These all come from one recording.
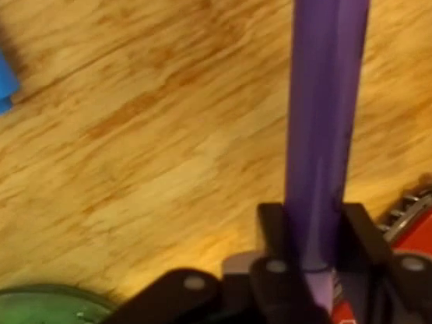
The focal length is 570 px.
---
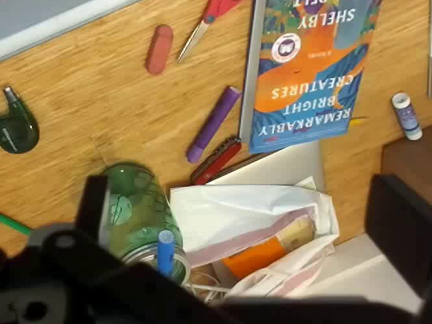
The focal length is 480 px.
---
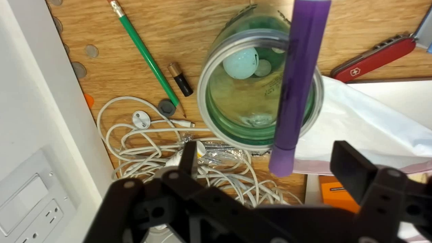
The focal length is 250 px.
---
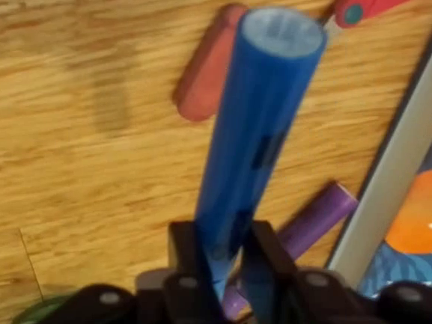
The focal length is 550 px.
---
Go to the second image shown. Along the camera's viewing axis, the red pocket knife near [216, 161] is 68.0 cm out.
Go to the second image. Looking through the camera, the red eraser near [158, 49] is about 53.7 cm away.
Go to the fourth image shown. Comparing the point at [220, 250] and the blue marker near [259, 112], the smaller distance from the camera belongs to the blue marker near [259, 112].
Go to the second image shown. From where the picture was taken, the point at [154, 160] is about 64.9 cm away.
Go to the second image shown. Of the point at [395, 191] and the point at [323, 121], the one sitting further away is the point at [323, 121].
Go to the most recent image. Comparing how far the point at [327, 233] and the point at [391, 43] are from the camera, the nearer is the point at [391, 43].
